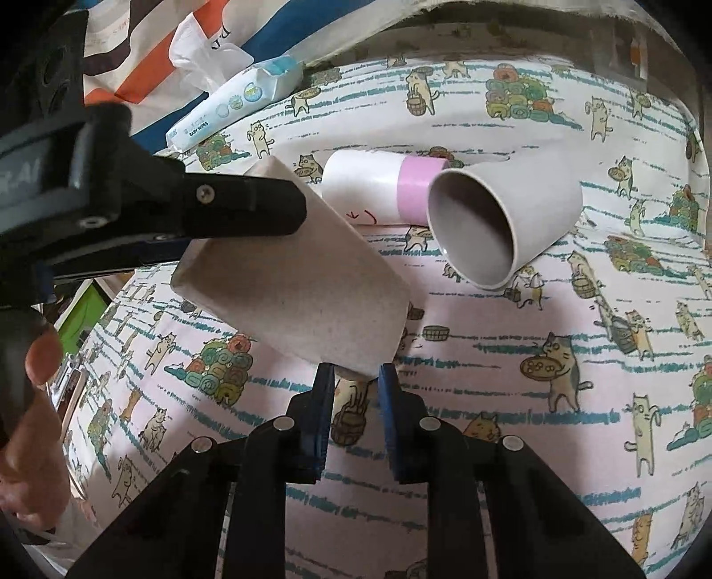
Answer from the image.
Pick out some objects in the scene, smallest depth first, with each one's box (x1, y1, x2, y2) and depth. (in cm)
- white cup: [428, 146, 583, 290], 20.4 cm
- white cup: [320, 150, 449, 226], 22.3 cm
- baby wipes pack: [166, 56, 303, 152], 23.2 cm

